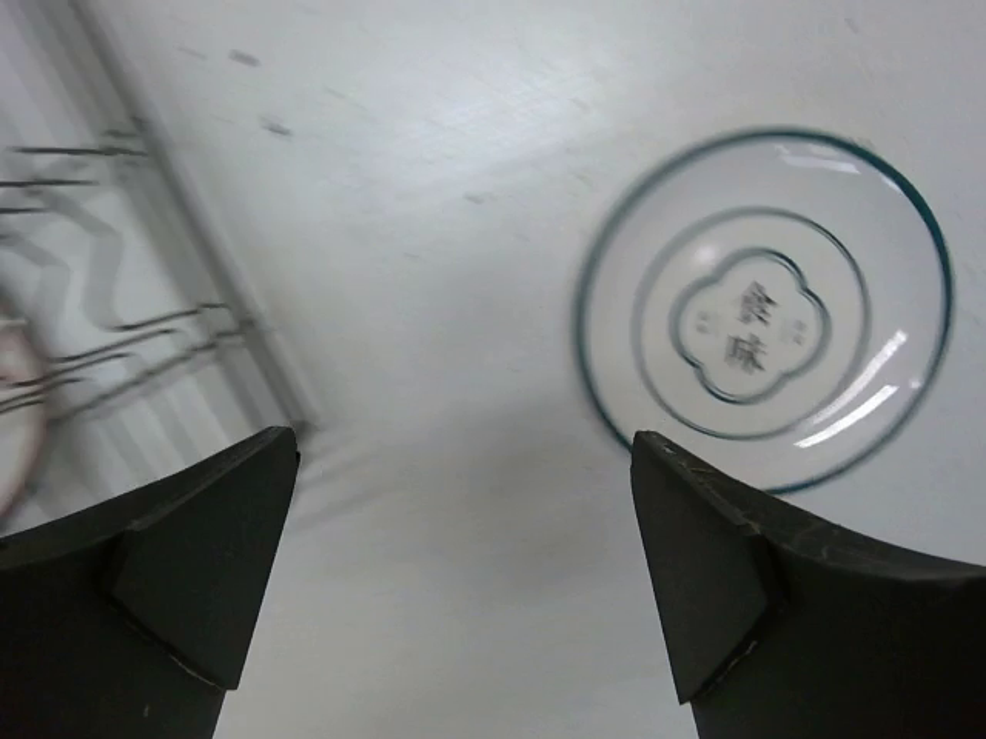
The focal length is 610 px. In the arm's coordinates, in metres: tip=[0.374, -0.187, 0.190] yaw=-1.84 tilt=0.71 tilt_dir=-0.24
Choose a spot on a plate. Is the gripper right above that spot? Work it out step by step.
Plate: at (764, 300)
Spot straight below the gripper: (481, 349)
Offset right in the picture ≈ 0.144 m
Offset up in the picture ≈ 0.026 m
Picture right, in the arm's axes = (cos(yaw), sin(yaw)) = (cos(-1.84), sin(-1.84)) = (-0.266, -0.964)
Picture up, in the arm's axes = (-sin(yaw), cos(yaw)) = (0.964, -0.266)
Move = offset right × picture right + offset up × picture up = 0.144 × (-0.266, -0.964) + 0.026 × (0.964, -0.266) = (-0.013, -0.146) m
Target = tip + move = (0.374, -0.187) + (-0.013, -0.146) = (0.361, -0.333) m
Length of the move = √((-0.013)² + (-0.146)²) = 0.147 m
Lined up (within 0.02 m)? 0.147 ≥ 0.02, so no
